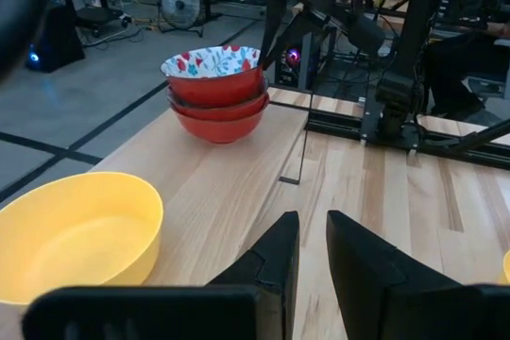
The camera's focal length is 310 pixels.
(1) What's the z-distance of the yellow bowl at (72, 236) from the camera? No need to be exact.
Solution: 25 centimetres
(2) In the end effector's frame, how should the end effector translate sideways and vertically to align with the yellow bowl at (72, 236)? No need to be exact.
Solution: 19 centimetres to the left; 8 centimetres down
